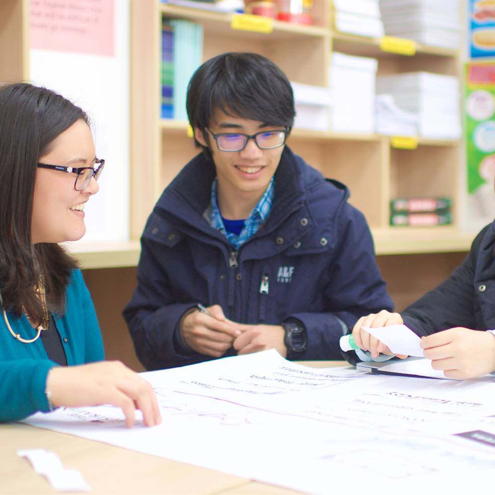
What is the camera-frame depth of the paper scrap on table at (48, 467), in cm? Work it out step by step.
Edge pixels: (30, 449), (85, 491)
Physical size parallel to the image plane ≈ 6.8 cm
Size in the image = sqrt((85 - 30)^2 + (491 - 449)^2) = 69 px
Focal length ≈ 790 px
Depth = focal length * physical size / size in the image = 790 * 6.8 / 69 = 77.9 cm
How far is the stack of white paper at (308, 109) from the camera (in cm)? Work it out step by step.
Edge pixels: (311, 85), (311, 130)
Physical size parallel to the image plane ≈ 16.9 cm
Size in the image = 130 - 85 = 45 px
Depth = focal length * physical size / size in the image = 790 * 16.9 / 45 = 296.7 cm
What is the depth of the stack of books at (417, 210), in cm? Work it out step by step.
Edge pixels: (389, 212), (452, 211)
Physical size parallel to the image plane ≈ 28.4 cm
Size in the image = sqrt((452 - 389)^2 + (212 - 211)^2) = 63 px
Depth = focal length * physical size / size in the image = 790 * 28.4 / 63 = 356.1 cm
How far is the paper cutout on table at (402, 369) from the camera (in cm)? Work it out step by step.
Edge pixels: (356, 366), (443, 373)
Physical size parallel to the image plane ≈ 14.2 cm
Size in the image = sqrt((443 - 356)^2 + (373 - 366)^2) = 87 px
Depth = focal length * physical size / size in the image = 790 * 14.2 / 87 = 128.9 cm
